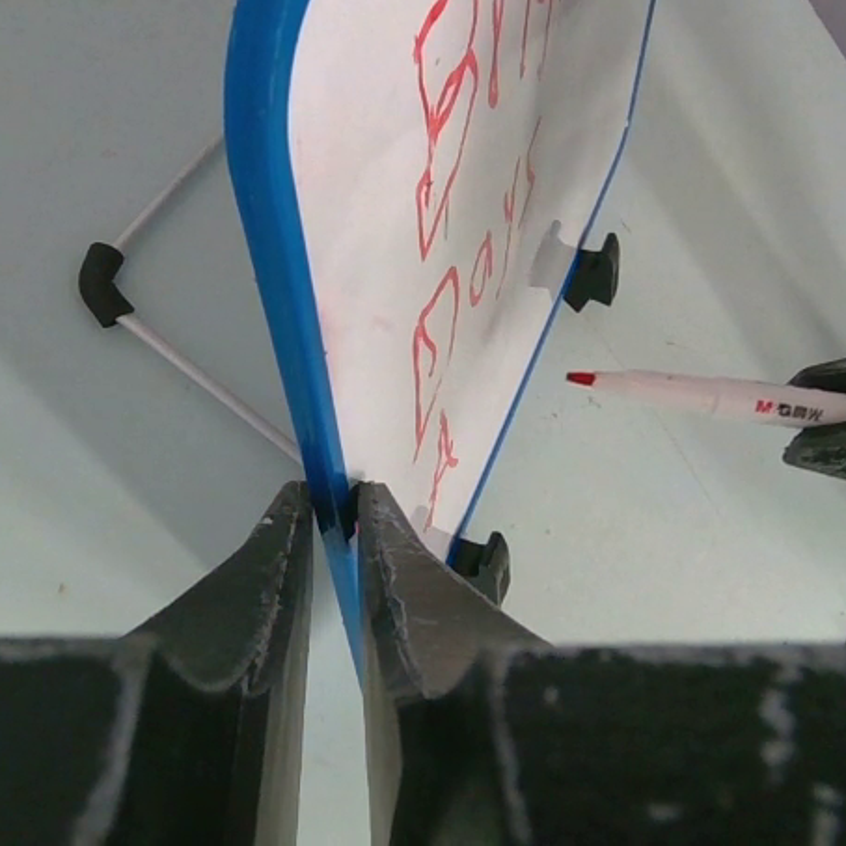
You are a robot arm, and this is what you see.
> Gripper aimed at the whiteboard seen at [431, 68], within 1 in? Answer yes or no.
No
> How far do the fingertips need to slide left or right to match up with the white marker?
The lateral move that lines the hand up with the white marker is 3.9 in right.
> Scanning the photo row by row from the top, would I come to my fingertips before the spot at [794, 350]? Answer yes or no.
No.
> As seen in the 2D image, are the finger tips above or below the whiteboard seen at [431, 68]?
The finger tips appear below the whiteboard seen at [431, 68] in the 2D image.
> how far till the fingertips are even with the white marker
To be level with the white marker, the gripper must still advance 1.7 in.
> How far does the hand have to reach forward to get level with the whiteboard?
For the fingertips to be even with the whiteboard, the arm must advance 1.6 in.
